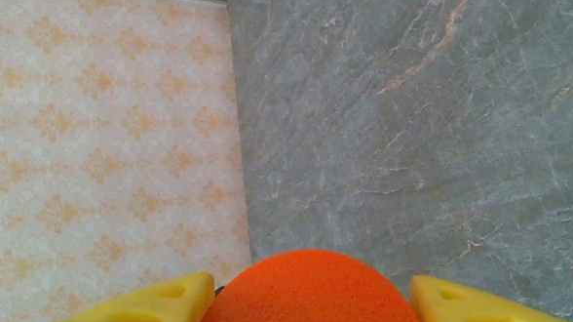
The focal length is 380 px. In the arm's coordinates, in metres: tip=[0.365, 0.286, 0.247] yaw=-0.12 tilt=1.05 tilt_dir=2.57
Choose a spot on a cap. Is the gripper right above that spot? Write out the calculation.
Cap: at (310, 320)
Going straight down, the gripper lands: right of the image
Error right in the image ≈ 0.016 m, ignoring height (the point only appears left of the landing spot because of the viewpoint)
Error up in the image ≈ 0.003 m
Image right, in the arm's axes = (cos(yaw), sin(yaw)) = (cos(-0.12), sin(-0.12)) = (0.993, -0.120)
Image up, in the arm's axes = (-sin(yaw), cos(yaw)) = (0.120, 0.993)
Move = error right · image right + error up · image up = 0.016 · (0.993, -0.120) + 0.003 · (0.120, 0.993) = (0.016, 0.001) m
Target = tip + move = (0.365, 0.286) + (0.016, 0.001) = (0.381, 0.287) m
Distance to move = √(0.016² + 0.001²) = 0.016 m
Lined up (within 0.02 m)? 0.016 < 0.02, so yes
